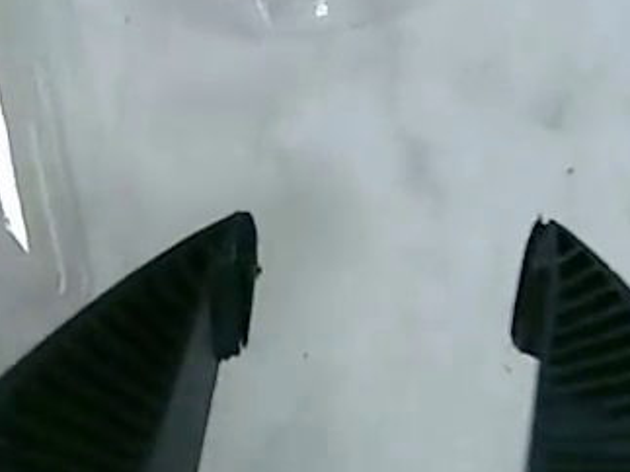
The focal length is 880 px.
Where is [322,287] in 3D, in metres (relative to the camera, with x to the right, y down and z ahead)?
(0.002, 0.010, 0.175)

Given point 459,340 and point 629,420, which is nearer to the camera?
point 629,420

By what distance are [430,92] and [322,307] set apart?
0.167ft

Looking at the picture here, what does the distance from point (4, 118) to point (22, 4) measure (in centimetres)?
2.4

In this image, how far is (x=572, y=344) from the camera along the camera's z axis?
0.108 metres

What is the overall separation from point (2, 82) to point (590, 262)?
11.6 cm

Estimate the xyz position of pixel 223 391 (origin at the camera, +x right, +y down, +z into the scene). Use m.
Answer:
(-0.017, 0.029, 0.170)

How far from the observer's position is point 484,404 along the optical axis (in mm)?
175

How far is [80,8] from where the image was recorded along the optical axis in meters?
0.179

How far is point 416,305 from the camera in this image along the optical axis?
17.7 centimetres

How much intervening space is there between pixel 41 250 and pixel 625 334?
10.8cm

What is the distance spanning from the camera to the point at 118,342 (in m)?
0.109

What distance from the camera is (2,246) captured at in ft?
0.549

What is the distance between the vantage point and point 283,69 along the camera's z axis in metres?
0.182

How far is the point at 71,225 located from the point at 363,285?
5.8 centimetres

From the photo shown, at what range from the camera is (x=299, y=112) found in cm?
18.1

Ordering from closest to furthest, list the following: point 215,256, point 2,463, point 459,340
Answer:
point 2,463 → point 215,256 → point 459,340

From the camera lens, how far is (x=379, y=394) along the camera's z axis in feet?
0.570

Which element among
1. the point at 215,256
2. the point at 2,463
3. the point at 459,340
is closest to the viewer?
the point at 2,463

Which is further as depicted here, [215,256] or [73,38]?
[73,38]

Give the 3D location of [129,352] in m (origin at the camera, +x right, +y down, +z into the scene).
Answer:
(-0.022, 0.014, 0.107)

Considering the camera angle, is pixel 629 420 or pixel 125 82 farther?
pixel 125 82
